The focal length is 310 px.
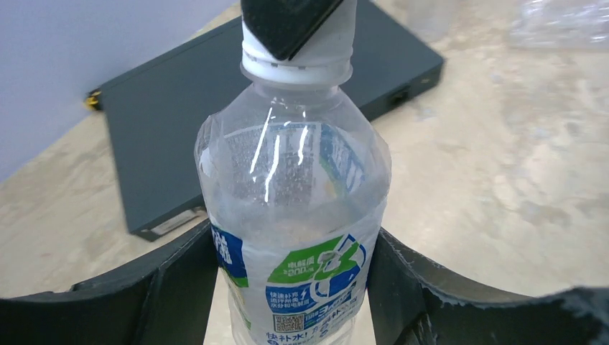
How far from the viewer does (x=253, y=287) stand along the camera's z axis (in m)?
0.11

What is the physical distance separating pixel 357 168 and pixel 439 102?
374 mm

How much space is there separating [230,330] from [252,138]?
0.30 metres

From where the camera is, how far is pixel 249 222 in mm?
91

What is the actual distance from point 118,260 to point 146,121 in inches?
7.45

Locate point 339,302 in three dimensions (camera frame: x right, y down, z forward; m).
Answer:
(0.012, 0.049, 0.119)

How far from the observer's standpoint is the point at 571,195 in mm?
330

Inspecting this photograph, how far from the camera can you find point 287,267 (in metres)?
0.10

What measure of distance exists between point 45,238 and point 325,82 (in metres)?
0.51

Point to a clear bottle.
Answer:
(294, 201)

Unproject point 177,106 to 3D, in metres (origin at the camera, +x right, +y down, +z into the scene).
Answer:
(-0.187, -0.095, 0.440)

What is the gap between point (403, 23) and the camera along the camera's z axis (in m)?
0.51

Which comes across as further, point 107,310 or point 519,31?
point 519,31

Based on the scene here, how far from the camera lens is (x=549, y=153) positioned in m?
0.36

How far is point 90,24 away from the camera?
0.47 metres

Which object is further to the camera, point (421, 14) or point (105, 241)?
point (421, 14)

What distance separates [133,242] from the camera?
1.296 ft

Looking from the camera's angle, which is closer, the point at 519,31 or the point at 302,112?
the point at 302,112
